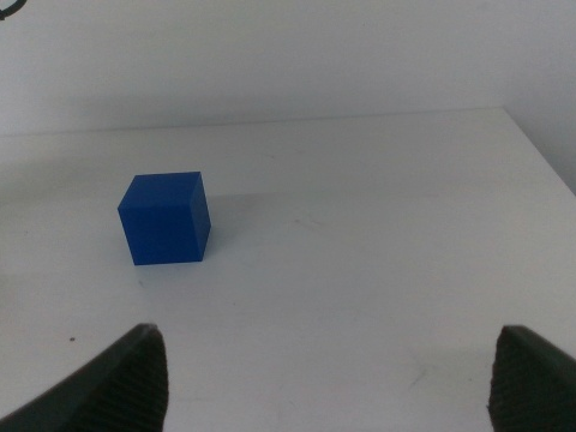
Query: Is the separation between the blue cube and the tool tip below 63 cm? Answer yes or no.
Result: Yes
